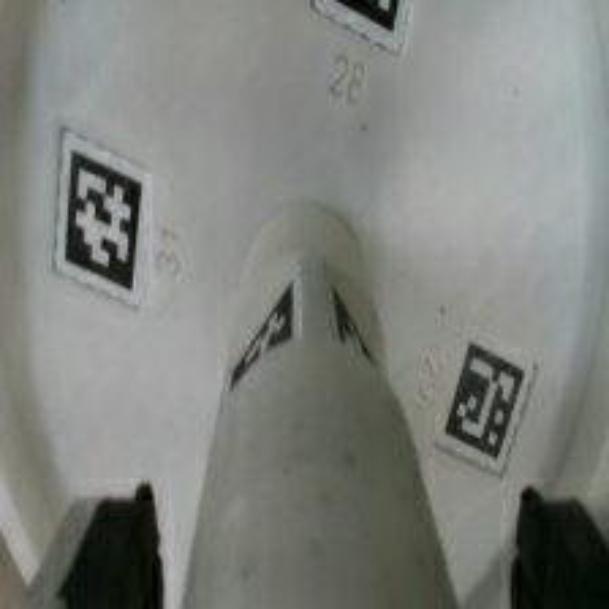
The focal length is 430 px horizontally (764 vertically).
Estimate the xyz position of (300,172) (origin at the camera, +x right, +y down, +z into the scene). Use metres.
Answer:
(-0.002, -0.021, 0.124)

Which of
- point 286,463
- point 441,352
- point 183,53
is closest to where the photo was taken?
point 286,463

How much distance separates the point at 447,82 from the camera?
0.120m

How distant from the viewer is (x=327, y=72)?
11.9cm

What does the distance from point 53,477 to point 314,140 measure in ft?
0.342

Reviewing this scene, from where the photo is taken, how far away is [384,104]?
121 mm

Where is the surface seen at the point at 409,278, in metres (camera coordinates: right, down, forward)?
(0.031, -0.004, 0.132)

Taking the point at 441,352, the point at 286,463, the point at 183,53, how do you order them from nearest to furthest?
the point at 286,463 < the point at 183,53 < the point at 441,352

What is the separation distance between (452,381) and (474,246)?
2.7 centimetres

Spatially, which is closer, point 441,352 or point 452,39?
point 452,39

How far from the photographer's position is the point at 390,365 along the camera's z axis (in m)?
0.138

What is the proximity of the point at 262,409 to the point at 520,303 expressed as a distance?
9.9 centimetres

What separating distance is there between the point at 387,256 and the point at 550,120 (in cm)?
5.0

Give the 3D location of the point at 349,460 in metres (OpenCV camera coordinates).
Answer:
(0.006, 0.013, 0.061)

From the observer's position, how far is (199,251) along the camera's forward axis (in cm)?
12.8

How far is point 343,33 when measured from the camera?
117 millimetres

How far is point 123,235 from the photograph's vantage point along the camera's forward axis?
4.97 inches

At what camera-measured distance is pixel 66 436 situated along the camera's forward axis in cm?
13.9

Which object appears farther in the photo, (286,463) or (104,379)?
(104,379)

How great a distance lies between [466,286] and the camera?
133mm

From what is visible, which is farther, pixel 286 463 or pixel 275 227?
pixel 275 227

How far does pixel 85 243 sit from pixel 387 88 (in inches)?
3.57

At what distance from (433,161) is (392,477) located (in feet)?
0.249
